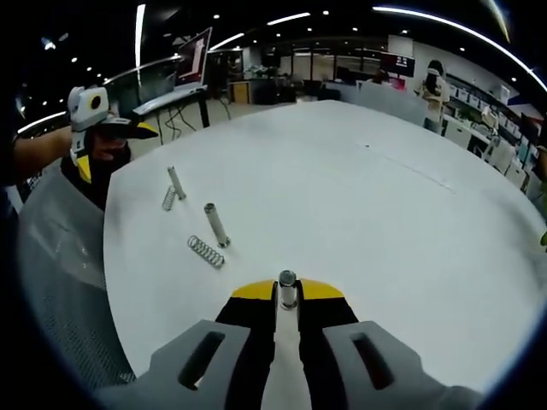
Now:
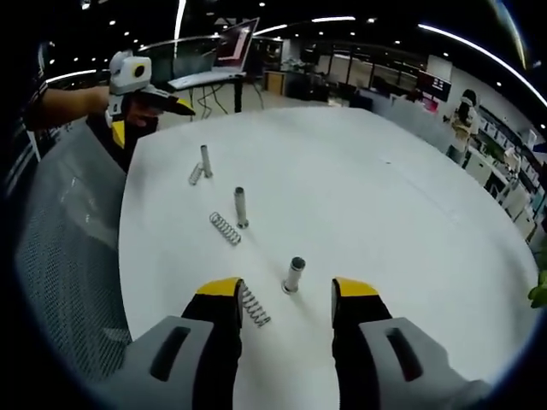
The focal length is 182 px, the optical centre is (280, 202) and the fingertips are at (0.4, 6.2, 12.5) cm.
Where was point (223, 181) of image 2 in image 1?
[196, 201]
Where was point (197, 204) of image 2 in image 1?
[175, 230]
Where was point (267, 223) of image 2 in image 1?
[249, 236]
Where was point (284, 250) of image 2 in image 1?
[272, 263]
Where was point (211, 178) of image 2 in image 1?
[185, 199]
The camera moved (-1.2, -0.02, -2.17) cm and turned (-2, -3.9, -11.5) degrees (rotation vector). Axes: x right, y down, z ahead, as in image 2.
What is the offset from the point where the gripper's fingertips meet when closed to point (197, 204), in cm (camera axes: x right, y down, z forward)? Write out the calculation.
Match in image 1: (175, 230)
Lens distortion: too large to triangulate
Depth ≈ 25.1 cm
Right of the camera ≈ -12.2 cm
Down from the camera ≈ 0.3 cm
From the fingertips = (right, down, depth) - fingertips = (-12.2, 0.3, 25.1) - (0.4, 6.2, 12.5) = (-12.6, -5.9, 12.6) cm
Would the fingertips close on that exact spot? no
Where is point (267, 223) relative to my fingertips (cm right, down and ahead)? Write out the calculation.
Match in image 1: (249, 236)
Lens distortion: too large to triangulate
Depth ≈ 23.8 cm
Right of the camera = (x - centre x) × depth / focal length = (267 - 280) × 23.8 / 182 = -1.7 cm
Down from the camera = (y - centre y) × depth / focal length = (223 - 202) × 23.8 / 182 = 2.7 cm
From the fingertips = (right, down, depth) - fingertips = (-1.7, 2.7, 23.8) - (0.4, 6.2, 12.5) = (-2.1, -3.5, 11.3) cm
Would the fingertips close on that exact spot? no
